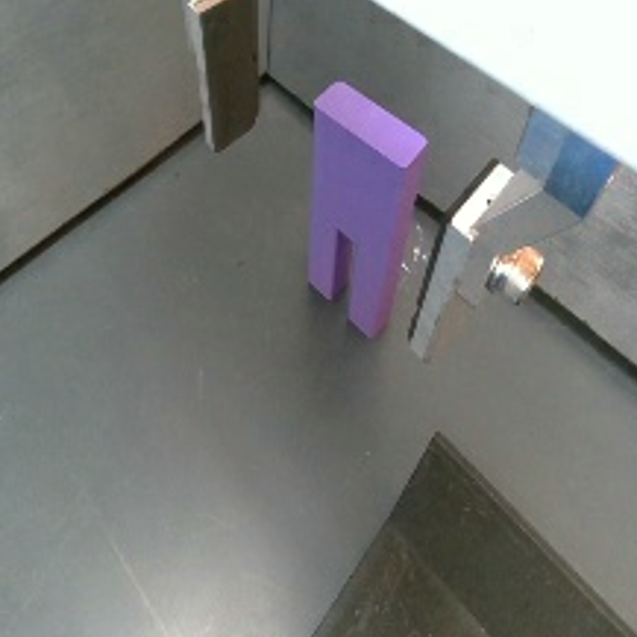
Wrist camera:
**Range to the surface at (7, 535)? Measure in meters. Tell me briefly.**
From the lens, the surface at (7, 535) is about 0.218 meters away.

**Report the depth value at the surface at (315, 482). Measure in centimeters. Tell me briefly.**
The distance from the camera to the surface at (315, 482) is 23.9 centimeters.

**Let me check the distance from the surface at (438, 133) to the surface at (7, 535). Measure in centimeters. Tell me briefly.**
The distance of the surface at (438, 133) from the surface at (7, 535) is about 30.9 centimeters.

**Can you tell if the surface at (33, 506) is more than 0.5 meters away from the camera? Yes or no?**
No

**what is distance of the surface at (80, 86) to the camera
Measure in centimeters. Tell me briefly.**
Looking through the camera, the surface at (80, 86) is about 30.1 centimeters away.

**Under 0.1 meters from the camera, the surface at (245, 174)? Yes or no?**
No

